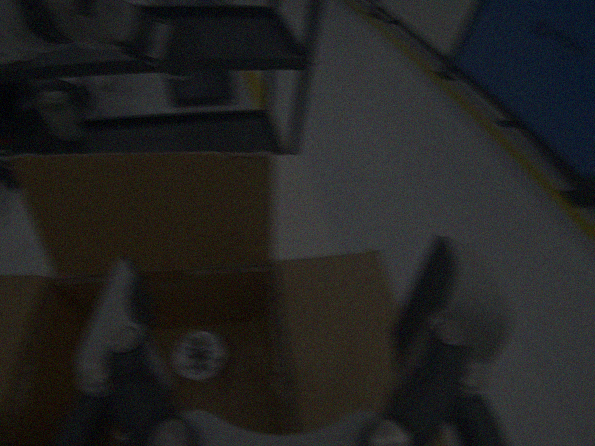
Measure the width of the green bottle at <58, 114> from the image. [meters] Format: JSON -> {"estimate_m": 0.089}
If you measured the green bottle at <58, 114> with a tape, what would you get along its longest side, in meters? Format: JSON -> {"estimate_m": 0.164}
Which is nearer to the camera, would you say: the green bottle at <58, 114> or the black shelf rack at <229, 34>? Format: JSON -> {"estimate": "black shelf rack"}
